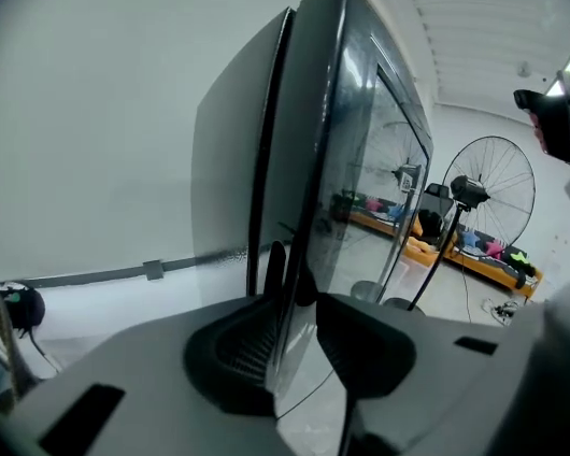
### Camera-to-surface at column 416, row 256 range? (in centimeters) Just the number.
130.9

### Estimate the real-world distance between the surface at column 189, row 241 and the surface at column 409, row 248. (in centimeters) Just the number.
178.2

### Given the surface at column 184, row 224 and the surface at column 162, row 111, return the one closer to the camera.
surface at column 162, row 111

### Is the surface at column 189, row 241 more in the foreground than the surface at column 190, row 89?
No

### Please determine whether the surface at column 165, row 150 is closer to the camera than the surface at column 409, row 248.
Yes

